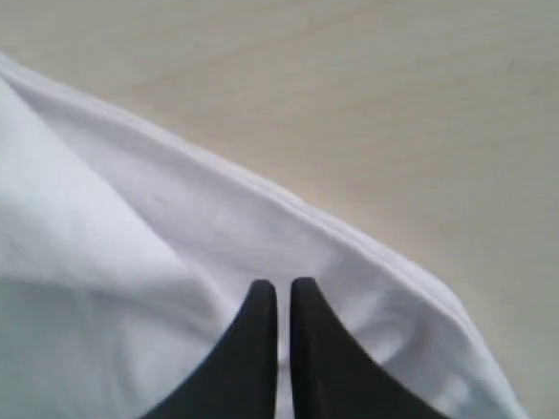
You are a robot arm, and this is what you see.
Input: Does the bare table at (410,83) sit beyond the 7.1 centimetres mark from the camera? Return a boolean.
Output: true
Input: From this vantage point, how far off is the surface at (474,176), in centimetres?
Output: About 13.2 centimetres.
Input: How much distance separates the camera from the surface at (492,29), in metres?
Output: Roughly 0.114 metres.
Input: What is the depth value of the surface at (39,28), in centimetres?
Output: Roughly 12.6 centimetres.
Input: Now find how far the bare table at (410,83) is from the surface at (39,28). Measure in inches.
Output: Approximately 3.9 inches.
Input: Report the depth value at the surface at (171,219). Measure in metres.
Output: Somewhere near 0.147 metres.
